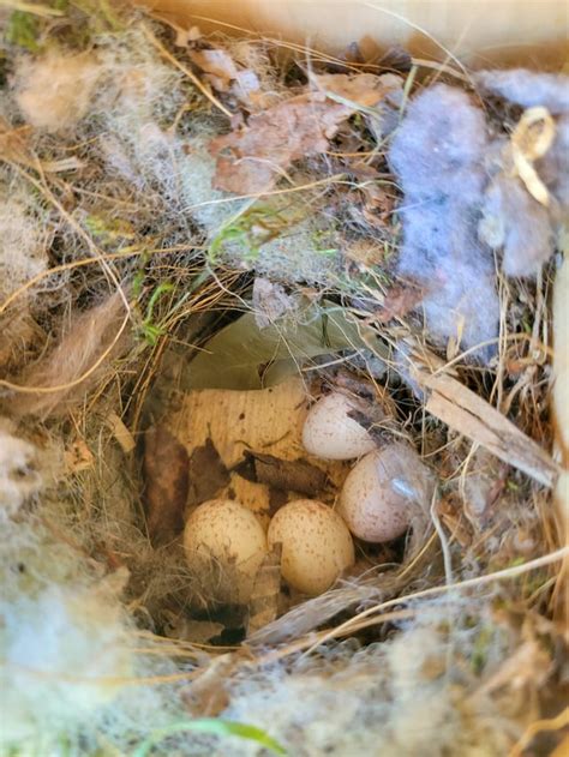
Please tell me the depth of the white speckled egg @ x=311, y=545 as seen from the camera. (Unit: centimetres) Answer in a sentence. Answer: Seen from the camera, the white speckled egg @ x=311, y=545 lies at a depth of 16.5 cm.
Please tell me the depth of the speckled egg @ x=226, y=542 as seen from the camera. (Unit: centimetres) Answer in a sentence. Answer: Seen from the camera, the speckled egg @ x=226, y=542 lies at a depth of 16.6 cm.
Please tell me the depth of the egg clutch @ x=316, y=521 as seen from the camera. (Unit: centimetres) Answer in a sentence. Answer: Seen from the camera, the egg clutch @ x=316, y=521 lies at a depth of 16.6 cm.
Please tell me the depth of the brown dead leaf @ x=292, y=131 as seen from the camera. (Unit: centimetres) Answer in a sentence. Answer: Seen from the camera, the brown dead leaf @ x=292, y=131 lies at a depth of 15.2 cm.
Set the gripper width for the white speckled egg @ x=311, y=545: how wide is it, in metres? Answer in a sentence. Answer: In reality, the white speckled egg @ x=311, y=545 is 0.014 m wide.
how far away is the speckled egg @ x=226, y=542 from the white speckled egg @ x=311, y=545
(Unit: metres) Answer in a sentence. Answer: The real-world distance between the white speckled egg @ x=311, y=545 and the speckled egg @ x=226, y=542 is approximately 0.013 m.
